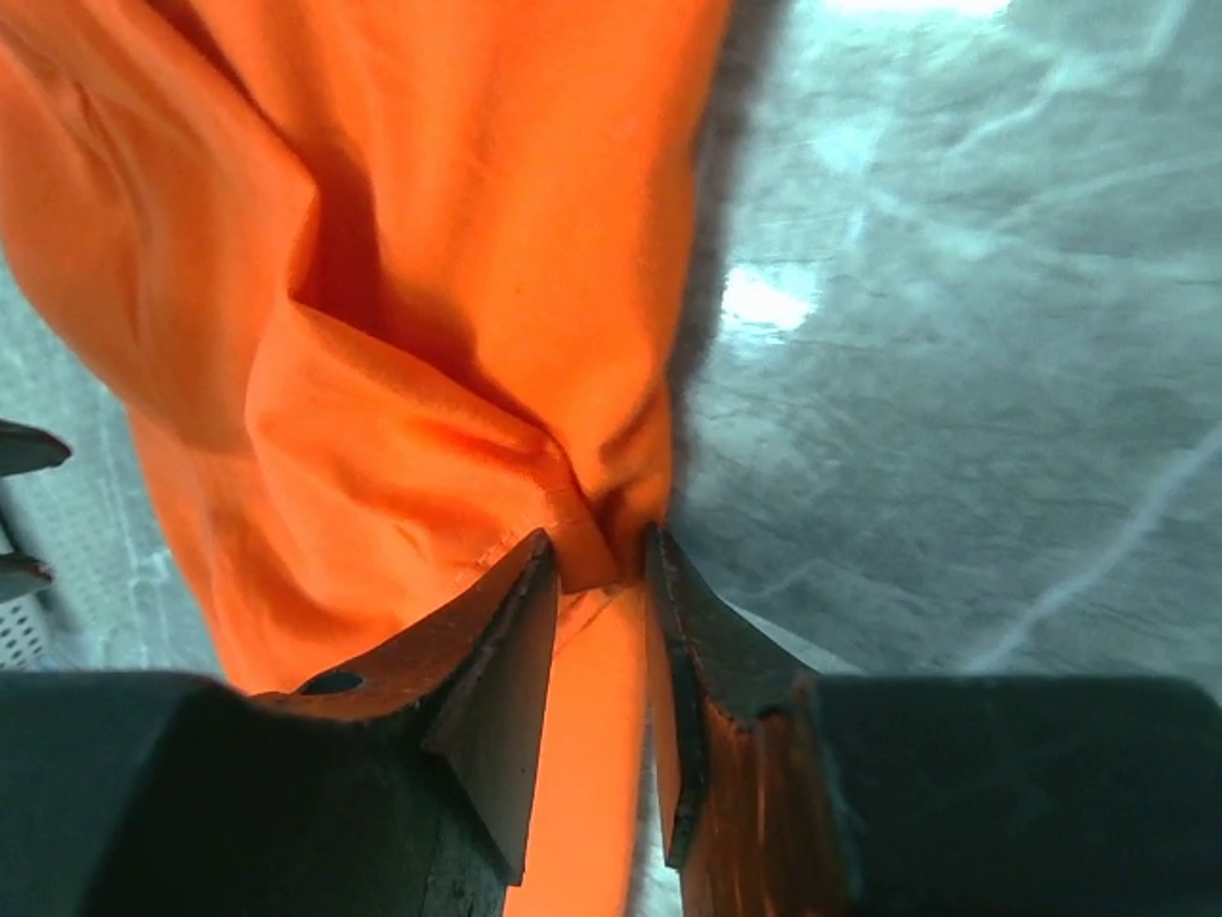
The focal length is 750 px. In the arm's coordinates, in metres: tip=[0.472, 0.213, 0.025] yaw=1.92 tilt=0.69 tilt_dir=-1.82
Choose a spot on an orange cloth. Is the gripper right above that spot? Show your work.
Orange cloth: pixel (363, 243)
Going straight down, the gripper lands at: (599, 547)
Offset right in the picture ≈ -0.050 m
Offset up in the picture ≈ 0.055 m
Picture right, in the arm's axes = (cos(yaw), sin(yaw)) = (cos(1.92), sin(1.92)) = (-0.342, 0.940)
Picture up, in the arm's axes = (-sin(yaw), cos(yaw)) = (-0.940, -0.342)
Move = offset right · picture right + offset up · picture up = -0.050 · (-0.342, 0.940) + 0.055 · (-0.940, -0.342) = (-0.035, -0.066) m
Target = tip + move = (0.472, 0.213) + (-0.035, -0.066) = (0.437, 0.147) m
Length of the move = √((-0.035)² + (-0.066)²) = 0.075 m
Lined up (within 0.02 m)? 0.075 ≥ 0.02, so no
